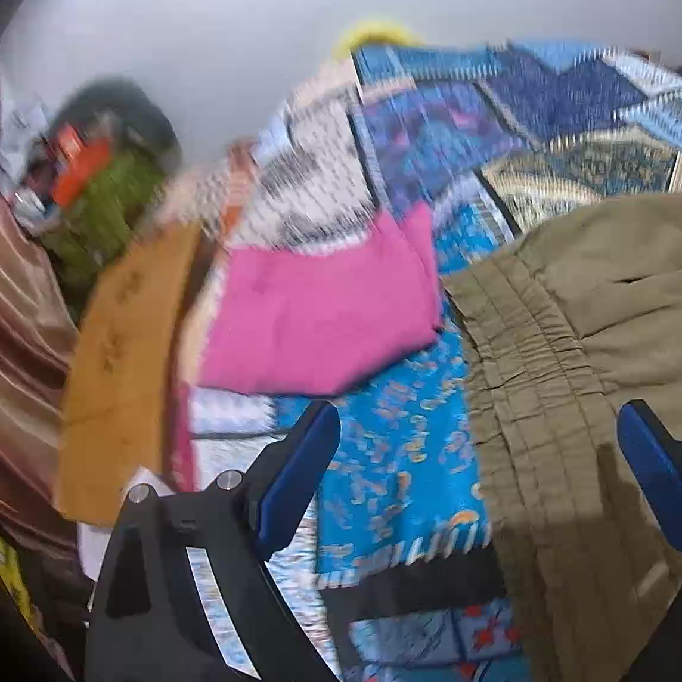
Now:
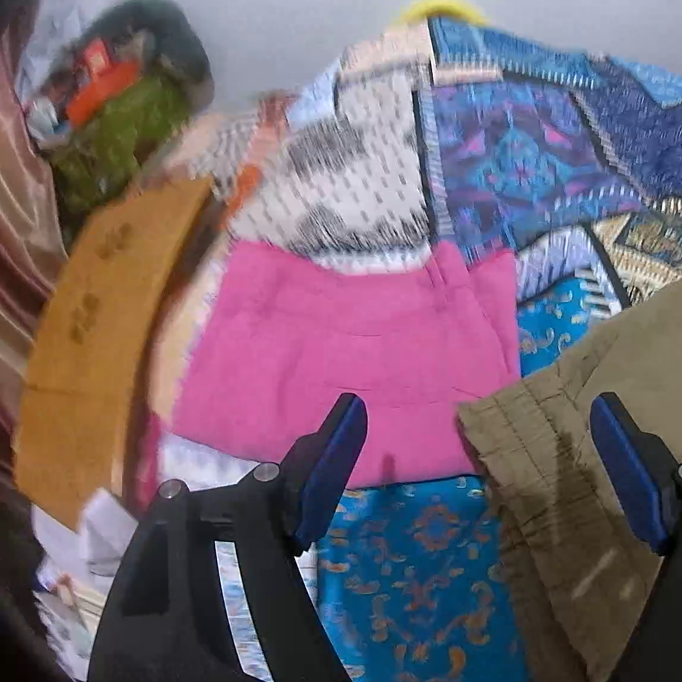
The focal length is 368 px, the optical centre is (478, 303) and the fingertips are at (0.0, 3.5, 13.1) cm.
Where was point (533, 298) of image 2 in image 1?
[442, 228]
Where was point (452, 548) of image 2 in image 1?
[405, 410]
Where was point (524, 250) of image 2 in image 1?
[435, 199]
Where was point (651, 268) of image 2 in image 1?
[522, 183]
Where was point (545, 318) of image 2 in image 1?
[451, 238]
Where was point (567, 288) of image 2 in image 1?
[464, 214]
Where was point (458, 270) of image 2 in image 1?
[389, 224]
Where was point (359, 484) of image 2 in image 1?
[338, 387]
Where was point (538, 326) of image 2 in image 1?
[447, 245]
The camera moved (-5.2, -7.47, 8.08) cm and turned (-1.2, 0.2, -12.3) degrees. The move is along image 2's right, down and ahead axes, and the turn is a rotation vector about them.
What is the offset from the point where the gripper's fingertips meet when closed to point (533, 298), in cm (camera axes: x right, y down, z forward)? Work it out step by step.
Match in image 1: (442, 228)
Lens distortion: small
Without the rotation = (442, 228) rotated by (1.2, -0.2, 12.3) degrees = (458, 214)
Parallax in y = 214 - 298 = -84 px
Pixels from centre = 214 - 303 = -89 px
Depth = (focal length * move down - pixels from centre * move ahead) / parallax = (368 * (-7.47) - (-89) * 8.08) / (-84) = (-2748.96 - (-719.12)) / (-84) = -2029.84 / (-84) = 24.2 cm
Right of the camera = (x - centre x) * depth / focal length = (533 - 478) * 24.2 / 368 = 3.6 cm
Down from the camera = (y - centre y) * depth / focal length = (298 - 303) * 24.2 / 368 = -0.3 cm
Offset = (right, down, depth) - fingertips = (3.6, -0.3, 24.2) - (0.0, 3.5, 13.1) = (3.6, -3.8, 11.1) cm
Would the fingertips close on that exact spot? no
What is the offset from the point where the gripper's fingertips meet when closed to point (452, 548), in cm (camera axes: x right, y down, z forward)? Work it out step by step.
Match in image 1: (405, 410)
Lens distortion: too large to triangulate
Estimated depth ~ 16.0 cm
Right of the camera ~ -1.3 cm
Down from the camera ~ 12.8 cm
Offset = (right, down, depth) - fingertips = (-1.3, 12.8, 16.0) - (0.0, 3.5, 13.1) = (-1.3, 9.3, 2.9) cm
Would the fingertips close on that exact spot? no
